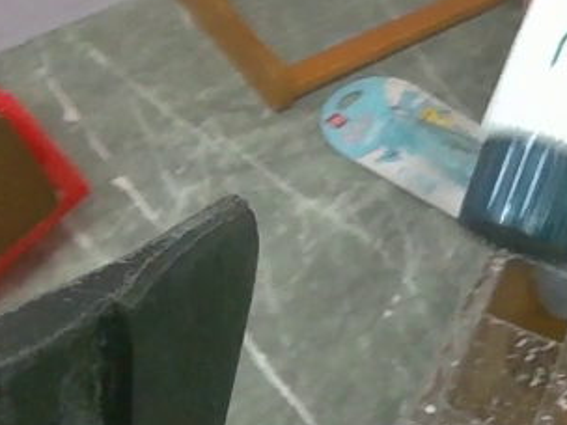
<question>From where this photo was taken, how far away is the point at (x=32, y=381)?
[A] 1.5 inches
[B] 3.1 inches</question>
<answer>[B] 3.1 inches</answer>
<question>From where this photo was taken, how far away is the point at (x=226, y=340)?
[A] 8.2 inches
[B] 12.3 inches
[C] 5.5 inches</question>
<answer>[C] 5.5 inches</answer>
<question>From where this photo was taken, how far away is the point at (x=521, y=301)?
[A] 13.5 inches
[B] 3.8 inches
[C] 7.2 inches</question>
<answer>[A] 13.5 inches</answer>
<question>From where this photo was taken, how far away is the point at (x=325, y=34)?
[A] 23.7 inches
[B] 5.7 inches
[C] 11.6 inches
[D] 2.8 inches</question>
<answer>[A] 23.7 inches</answer>
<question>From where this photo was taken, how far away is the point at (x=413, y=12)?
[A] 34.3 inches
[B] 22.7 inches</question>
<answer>[B] 22.7 inches</answer>
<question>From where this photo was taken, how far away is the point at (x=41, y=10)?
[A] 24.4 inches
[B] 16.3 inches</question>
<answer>[A] 24.4 inches</answer>
